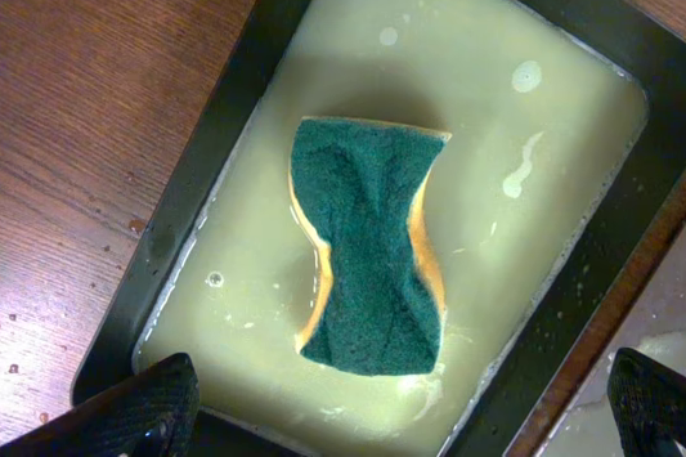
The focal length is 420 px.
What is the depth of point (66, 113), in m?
0.19
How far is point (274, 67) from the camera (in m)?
0.20
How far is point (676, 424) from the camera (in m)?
0.07
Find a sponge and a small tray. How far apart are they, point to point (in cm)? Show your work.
Sponge: pixel (370, 245), depth ≈ 18.3 cm
Small tray: pixel (669, 89), depth ≈ 19.7 cm
Difference across the image ≈ 15.9 cm
Depth difference = 19.7 - 18.3 = 1.4 cm
Distance = √(difference across the image² + depth difference²) = √(15.9² + 1.4²) = 16.0 cm
